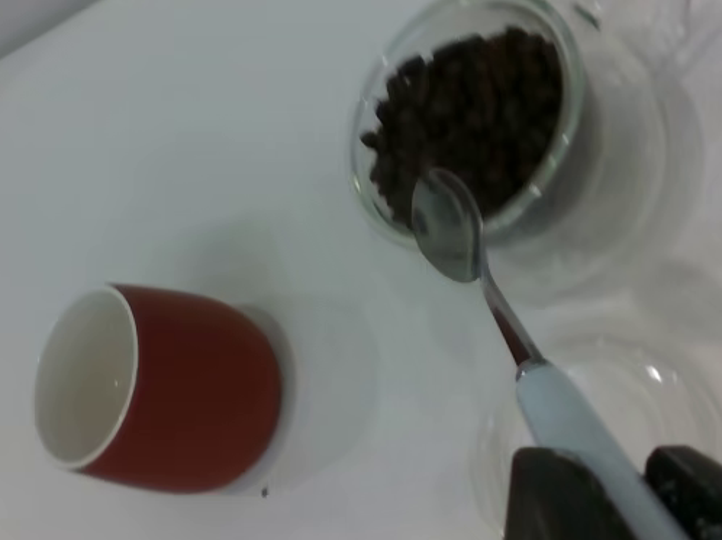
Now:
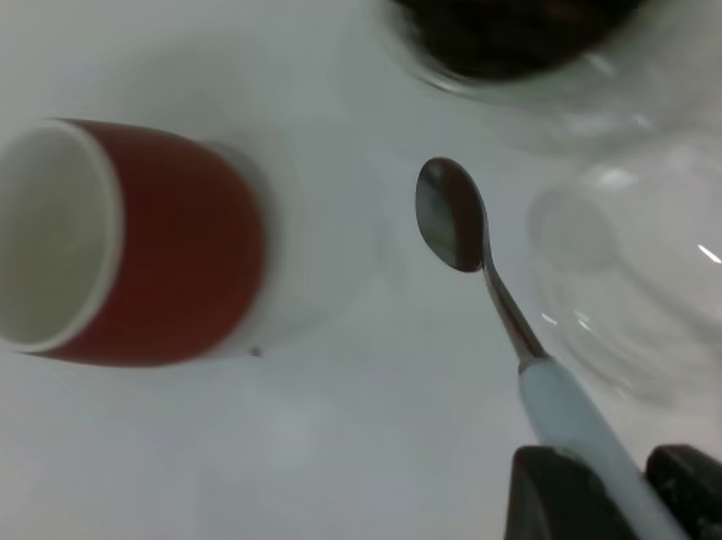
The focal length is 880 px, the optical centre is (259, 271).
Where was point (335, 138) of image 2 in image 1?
[344, 313]
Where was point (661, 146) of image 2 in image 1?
[589, 356]
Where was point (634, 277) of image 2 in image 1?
hidden
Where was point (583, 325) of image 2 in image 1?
hidden
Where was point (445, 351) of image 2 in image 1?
[406, 511]
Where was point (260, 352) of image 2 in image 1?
[269, 492]
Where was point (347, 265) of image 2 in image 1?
[340, 423]
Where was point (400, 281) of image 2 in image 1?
[378, 443]
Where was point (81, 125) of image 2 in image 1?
[128, 287]
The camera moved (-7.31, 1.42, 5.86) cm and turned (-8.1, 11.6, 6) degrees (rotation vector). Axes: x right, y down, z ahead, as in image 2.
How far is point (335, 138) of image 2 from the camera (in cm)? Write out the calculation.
Same point in image 1: (344, 313)
Lens distortion: small
With the camera's turn undone = (344, 313) rotated by (8.1, -11.6, -6) degrees = (163, 188)
Parallax in x = 163 - 335 = -172 px
Pixels from centre = 163 - 259 = -96 px
Depth = (focal length · move right - pixels from centre · move ahead) / parallax = (880 · (-7.31) - (-96) · 5.86) / (-172) = (-6432.8 - (-562.56)) / (-172) = -5870.24 / (-172) = 34.1 cm
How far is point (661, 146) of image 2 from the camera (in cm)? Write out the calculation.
Same point in image 1: (589, 356)
Lens distortion: small
With the camera's turn undone = (589, 356) rotated by (8.1, -11.6, -6) degrees = (398, 206)
Parallax in x = 398 - 661 = -263 px
Pixels from centre = 398 - 259 = 139 px
Depth = (focal length · move right - pixels from centre · move ahead) / parallax = (880 · (-7.31) - 139 · 5.86) / (-263) = (-6432.8 - 814.54) / (-263) = -7247.34 / (-263) = 27.6 cm
